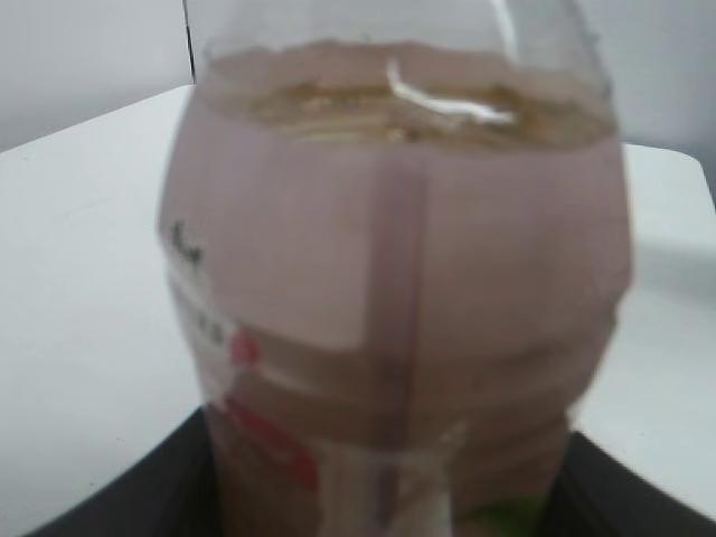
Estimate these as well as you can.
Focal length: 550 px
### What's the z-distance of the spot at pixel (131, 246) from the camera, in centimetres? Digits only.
32.6

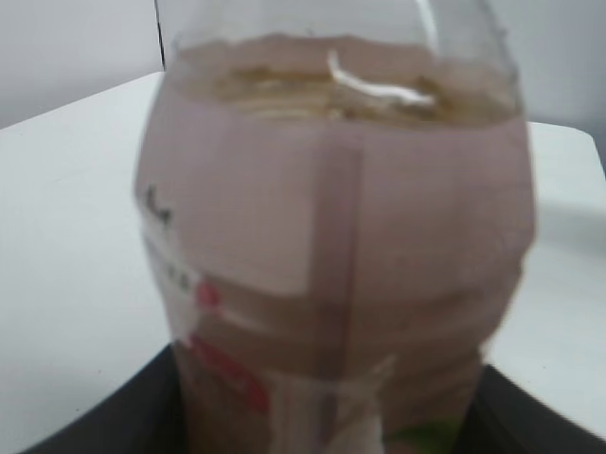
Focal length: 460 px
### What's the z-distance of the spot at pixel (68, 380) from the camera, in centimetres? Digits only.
20.6

